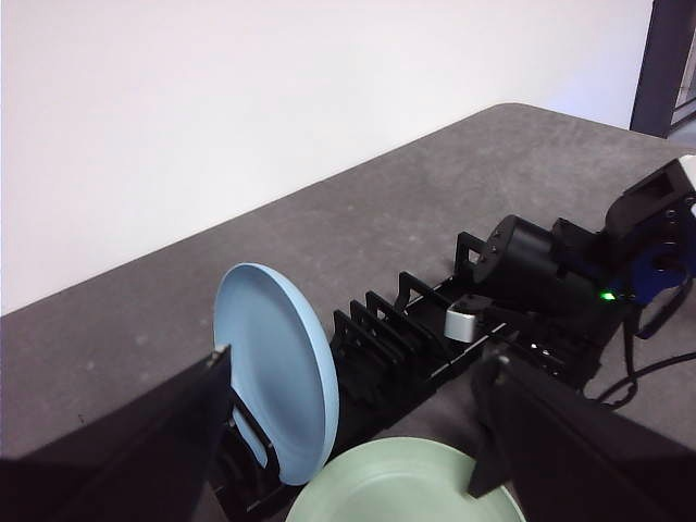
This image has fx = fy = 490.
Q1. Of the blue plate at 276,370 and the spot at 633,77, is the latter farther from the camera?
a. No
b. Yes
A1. b

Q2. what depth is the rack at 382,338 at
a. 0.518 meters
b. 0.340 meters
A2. a

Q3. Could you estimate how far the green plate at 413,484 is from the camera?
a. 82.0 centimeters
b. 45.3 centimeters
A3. b

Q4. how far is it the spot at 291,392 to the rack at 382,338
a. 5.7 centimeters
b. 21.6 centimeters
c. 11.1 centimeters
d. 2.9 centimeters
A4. c

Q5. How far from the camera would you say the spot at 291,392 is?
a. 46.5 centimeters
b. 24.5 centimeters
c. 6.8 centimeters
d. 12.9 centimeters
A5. a

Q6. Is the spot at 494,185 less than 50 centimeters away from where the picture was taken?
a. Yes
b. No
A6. b

